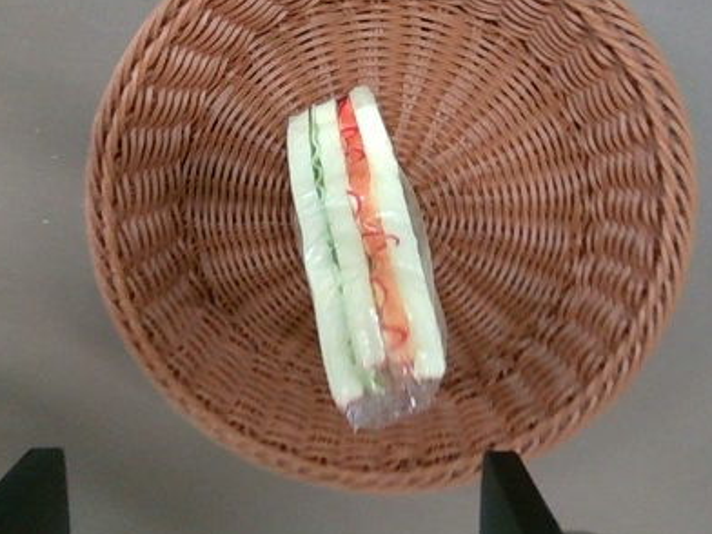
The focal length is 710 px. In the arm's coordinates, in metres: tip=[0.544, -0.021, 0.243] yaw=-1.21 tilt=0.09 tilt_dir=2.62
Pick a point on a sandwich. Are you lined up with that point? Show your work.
Sandwich: pixel (364, 260)
Where the gripper would land: (324, 286)
Error right in the picture ≈ 0.017 m
Error up in the picture ≈ 0.010 m
Picture right, in the arm's axes = (cos(yaw), sin(yaw)) = (cos(-1.21), sin(-1.21)) = (0.353, -0.936)
Picture up, in the arm's axes = (-sin(yaw), cos(yaw)) = (0.936, 0.353)
Move = error right * picture right + error up * picture up = 0.017 * (0.353, -0.936) + 0.010 * (0.936, 0.353) = (0.015, -0.012) m
Target = tip + move = (0.544, -0.021) + (0.015, -0.012) = (0.559, -0.033) m
Distance to move = sqrt(0.015^2 + (-0.012)^2) = 0.019 m
Lined up (within 0.02 m)? 0.019 < 0.02, so yes
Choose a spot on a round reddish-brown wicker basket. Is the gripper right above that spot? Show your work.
Round reddish-brown wicker basket: pixel (547, 26)
Where the gripper would land: (324, 286)
Error right in the picture ≈ 0.101 m
Error up in the picture ≈ 0.108 m
Picture right, in the arm's axes = (cos(yaw), sin(yaw)) = (cos(-1.21), sin(-1.21)) = (0.353, -0.936)
Picture up, in the arm's axes = (-sin(yaw), cos(yaw)) = (0.936, 0.353)
Move = error right * picture right + error up * picture up = 0.101 * (0.353, -0.936) + 0.108 * (0.936, 0.353) = (0.137, -0.056) m
Target = tip + move = (0.544, -0.021) + (0.137, -0.056) = (0.681, -0.077) m
Distance to move = sqrt(0.137^2 + (-0.056)^2) = 0.148 m
Lined up (within 0.02 m)? 0.148 >= 0.02, so no
